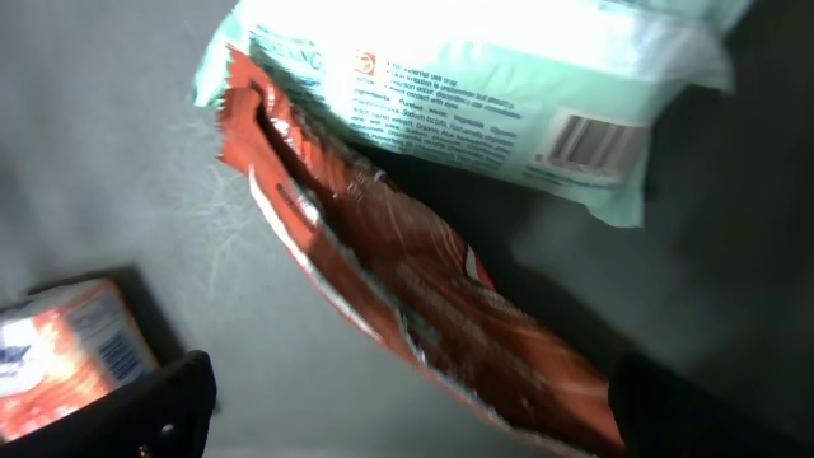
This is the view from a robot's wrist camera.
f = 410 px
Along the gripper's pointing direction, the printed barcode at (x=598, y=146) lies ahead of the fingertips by 2.5 cm.
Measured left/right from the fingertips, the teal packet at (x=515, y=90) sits 2.3 cm right.
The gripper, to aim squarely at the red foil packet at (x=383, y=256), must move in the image up.
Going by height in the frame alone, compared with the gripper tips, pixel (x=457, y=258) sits higher.
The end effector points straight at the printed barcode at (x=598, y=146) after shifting 4.5 cm right and 4.7 cm up.
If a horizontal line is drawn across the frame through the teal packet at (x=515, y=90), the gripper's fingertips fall below it.
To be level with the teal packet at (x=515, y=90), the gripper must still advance 2.1 cm.
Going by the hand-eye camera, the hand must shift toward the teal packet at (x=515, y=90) up.
